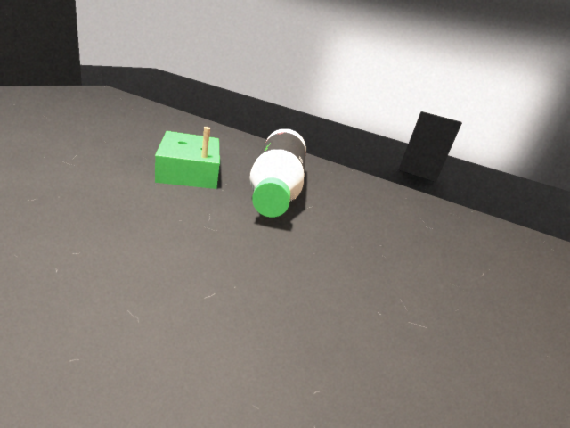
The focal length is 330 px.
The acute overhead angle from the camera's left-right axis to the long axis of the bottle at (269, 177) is 85 deg.
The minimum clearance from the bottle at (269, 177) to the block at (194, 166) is 0.031 m.
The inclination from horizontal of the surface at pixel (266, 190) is 90 deg.
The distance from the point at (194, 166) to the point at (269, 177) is 0.082 m.
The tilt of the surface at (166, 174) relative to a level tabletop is 90 deg.
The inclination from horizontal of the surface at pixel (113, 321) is 0 deg.
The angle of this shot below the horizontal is 27 deg.
